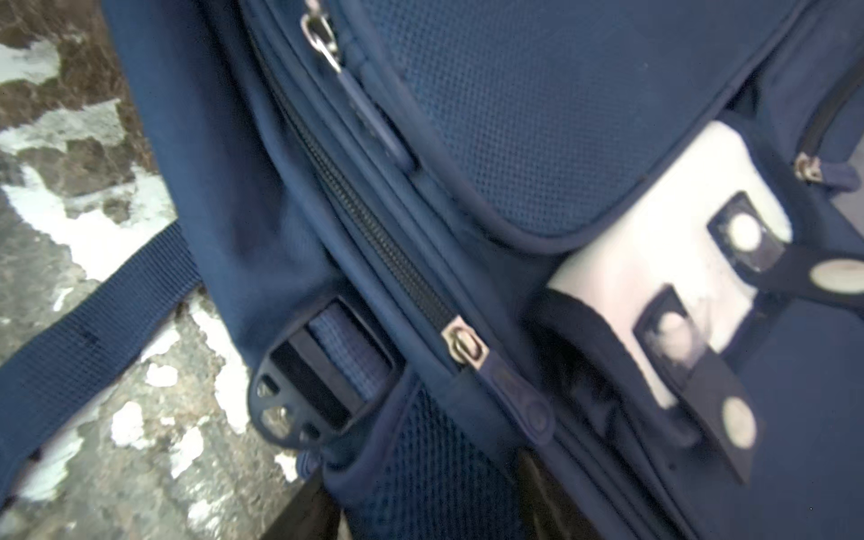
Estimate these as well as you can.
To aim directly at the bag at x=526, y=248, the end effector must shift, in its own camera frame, up.
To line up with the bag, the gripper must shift right.
